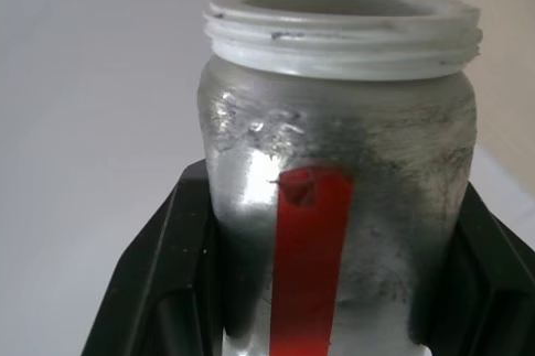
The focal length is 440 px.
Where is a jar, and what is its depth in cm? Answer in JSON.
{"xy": [332, 207], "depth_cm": 5.8}
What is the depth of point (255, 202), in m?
0.062
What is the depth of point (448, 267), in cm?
6.8
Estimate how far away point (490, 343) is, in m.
0.063
